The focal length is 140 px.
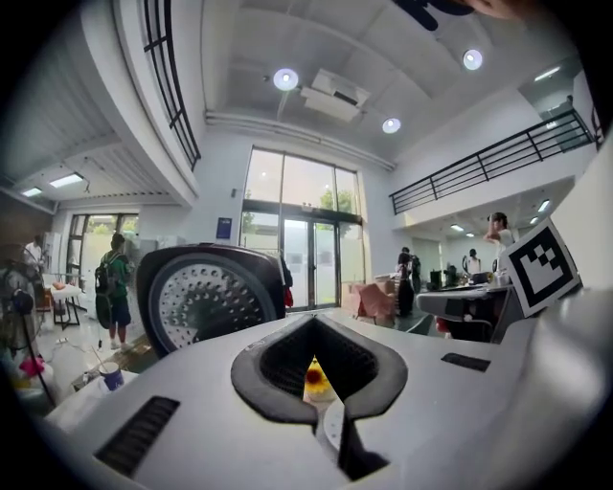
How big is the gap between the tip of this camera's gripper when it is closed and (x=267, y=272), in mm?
131

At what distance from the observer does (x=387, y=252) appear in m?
4.298

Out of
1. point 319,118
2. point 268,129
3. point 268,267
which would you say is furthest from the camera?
point 319,118

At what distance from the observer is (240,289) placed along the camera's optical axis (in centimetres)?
20.8

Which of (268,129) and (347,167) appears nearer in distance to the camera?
(268,129)

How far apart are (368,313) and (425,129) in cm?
552.5

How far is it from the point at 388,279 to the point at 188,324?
3.299m

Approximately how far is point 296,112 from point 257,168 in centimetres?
222.0

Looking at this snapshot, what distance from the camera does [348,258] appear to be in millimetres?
4072

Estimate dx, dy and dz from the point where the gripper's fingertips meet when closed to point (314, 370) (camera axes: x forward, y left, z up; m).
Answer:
(0.222, 0.000, -0.301)

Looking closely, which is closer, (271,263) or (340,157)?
(271,263)

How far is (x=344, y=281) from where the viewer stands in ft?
12.793

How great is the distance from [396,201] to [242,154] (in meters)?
4.952

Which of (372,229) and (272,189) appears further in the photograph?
(372,229)

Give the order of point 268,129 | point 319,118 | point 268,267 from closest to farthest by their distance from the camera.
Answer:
point 268,267 < point 268,129 < point 319,118

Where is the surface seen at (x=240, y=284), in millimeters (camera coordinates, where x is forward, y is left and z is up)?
(208, 110, -62)

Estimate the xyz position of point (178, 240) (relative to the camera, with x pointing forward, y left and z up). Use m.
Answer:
(2.158, 2.481, 0.070)

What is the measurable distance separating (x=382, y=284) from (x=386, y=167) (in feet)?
13.948

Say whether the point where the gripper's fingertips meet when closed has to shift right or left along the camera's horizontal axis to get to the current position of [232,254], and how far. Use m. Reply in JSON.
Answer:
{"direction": "left", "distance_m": 0.127}

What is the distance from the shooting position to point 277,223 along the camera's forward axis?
3451 mm

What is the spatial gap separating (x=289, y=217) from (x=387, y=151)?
15.327 ft

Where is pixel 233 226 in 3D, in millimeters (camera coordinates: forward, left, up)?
(2822, 1644, 381)

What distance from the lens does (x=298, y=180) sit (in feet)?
12.693

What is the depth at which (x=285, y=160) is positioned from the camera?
3.815 m

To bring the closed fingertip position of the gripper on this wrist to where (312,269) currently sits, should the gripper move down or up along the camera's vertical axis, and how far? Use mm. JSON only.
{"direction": "down", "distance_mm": 576}

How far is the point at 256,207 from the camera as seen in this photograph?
3259 mm

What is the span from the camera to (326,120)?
3796mm
